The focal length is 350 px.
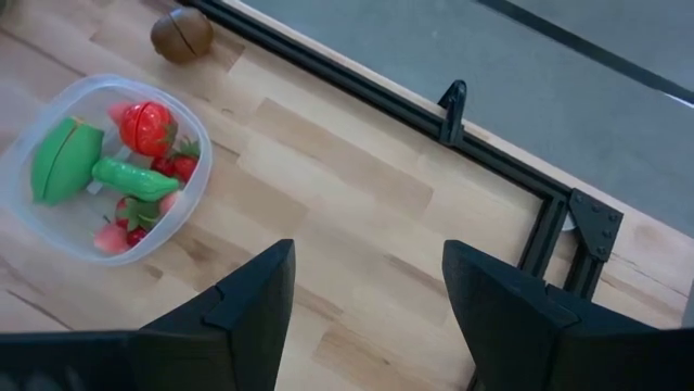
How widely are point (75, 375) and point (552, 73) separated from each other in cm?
168.2

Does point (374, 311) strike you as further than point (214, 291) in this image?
Yes

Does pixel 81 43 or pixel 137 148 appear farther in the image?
pixel 81 43

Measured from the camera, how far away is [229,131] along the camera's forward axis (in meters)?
0.40

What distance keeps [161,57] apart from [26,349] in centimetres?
45.8

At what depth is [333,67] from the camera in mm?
408

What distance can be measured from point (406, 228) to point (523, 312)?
12.42 inches

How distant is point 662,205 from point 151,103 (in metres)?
1.65

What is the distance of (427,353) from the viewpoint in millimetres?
354

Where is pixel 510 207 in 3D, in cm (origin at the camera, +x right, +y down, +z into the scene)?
(18.5, 1.4, 39.4)

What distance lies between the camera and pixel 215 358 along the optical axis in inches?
2.02

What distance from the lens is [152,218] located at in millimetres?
344

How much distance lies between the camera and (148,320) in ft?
1.13

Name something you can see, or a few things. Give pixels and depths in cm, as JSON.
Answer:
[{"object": "long green pod", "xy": [136, 179], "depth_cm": 33.1}]

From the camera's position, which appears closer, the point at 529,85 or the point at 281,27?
the point at 281,27

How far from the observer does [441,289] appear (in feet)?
1.21

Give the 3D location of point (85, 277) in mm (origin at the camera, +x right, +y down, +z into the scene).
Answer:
(-261, 82, 349)

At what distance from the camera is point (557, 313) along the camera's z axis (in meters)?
0.06
